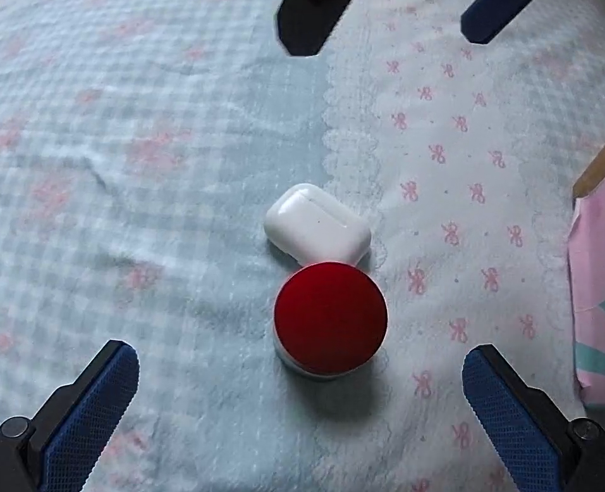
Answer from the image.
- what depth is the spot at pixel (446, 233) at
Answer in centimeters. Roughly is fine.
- Approx. 24 cm
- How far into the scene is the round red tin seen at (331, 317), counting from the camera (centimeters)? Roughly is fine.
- Approx. 19 cm
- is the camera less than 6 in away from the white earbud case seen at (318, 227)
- No
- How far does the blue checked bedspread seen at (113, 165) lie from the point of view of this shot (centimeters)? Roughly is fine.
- Approx. 26 cm
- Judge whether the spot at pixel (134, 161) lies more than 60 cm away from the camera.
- No
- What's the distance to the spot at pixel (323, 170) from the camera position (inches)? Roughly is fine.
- Approx. 10 in
